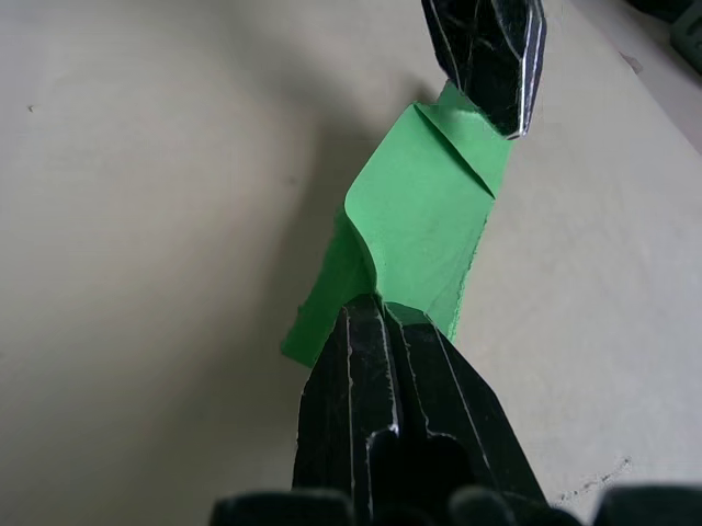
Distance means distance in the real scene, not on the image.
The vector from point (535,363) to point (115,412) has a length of 11.5 centimeters.
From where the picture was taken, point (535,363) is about 13.3 centimeters away.
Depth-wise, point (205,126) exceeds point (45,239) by 4.0 centimeters.
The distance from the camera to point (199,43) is 15.1 centimeters.
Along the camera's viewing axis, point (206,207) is 11.5 centimeters out.
